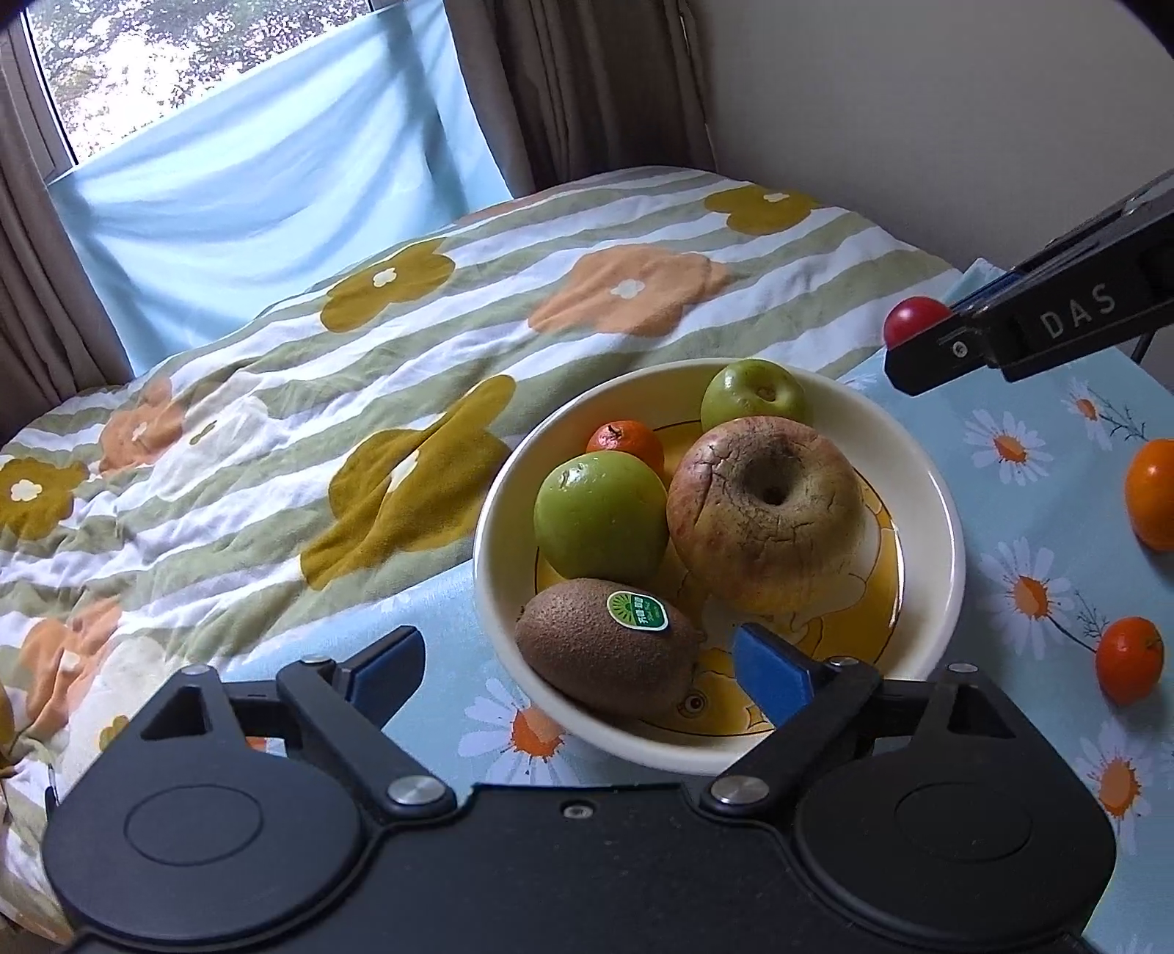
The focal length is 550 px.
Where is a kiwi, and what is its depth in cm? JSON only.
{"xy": [609, 646], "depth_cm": 16.9}
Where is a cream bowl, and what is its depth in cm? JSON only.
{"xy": [946, 558], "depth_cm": 17.4}
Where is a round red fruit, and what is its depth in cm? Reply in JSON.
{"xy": [913, 319], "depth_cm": 15.6}
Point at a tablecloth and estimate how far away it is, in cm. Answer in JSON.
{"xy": [1027, 455], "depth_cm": 22.7}
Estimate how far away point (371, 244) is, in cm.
121.6
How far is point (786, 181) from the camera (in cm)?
101.4
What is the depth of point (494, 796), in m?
0.062
